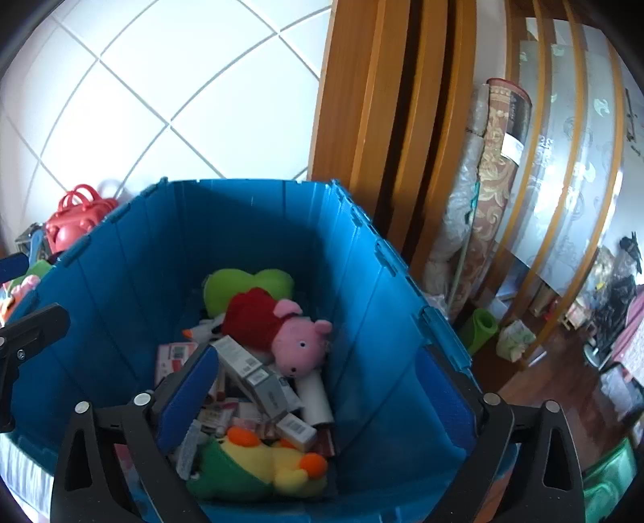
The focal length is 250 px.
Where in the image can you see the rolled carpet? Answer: column 495, row 169
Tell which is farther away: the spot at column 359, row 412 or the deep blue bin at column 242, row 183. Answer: the deep blue bin at column 242, row 183
